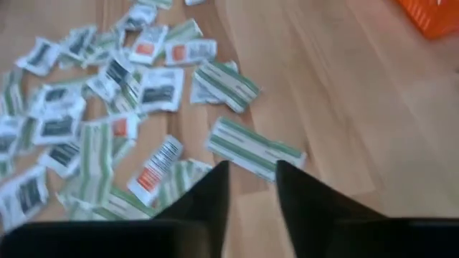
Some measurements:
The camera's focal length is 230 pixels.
In camera coordinates, the green-and-white strip at pixel (255, 153) has a depth of 21.1 centimetres.
To bring the fingertips to the orange bin at pixel (434, 13), the gripper must move 17.1 centimetres right, 8.0 centimetres up and 13.6 centimetres forward.
The packet at pixel (144, 183) sits 15.0 centimetres from the gripper's fingertips.
